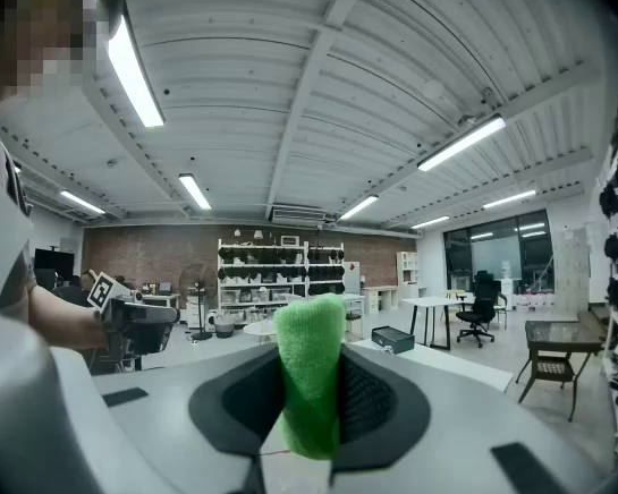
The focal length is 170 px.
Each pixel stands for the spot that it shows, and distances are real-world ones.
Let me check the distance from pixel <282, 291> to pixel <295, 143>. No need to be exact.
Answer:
3.1 m
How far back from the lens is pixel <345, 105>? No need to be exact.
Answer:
1.5 m
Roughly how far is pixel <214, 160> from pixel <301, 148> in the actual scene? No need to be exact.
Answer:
1.3 m
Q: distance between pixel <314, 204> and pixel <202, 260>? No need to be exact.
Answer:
3.2 m
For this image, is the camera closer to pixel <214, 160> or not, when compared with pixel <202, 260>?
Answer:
yes
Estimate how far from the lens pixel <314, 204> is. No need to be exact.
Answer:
4.2 m
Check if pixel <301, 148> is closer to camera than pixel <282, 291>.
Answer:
yes
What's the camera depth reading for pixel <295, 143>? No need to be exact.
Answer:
2.1 m
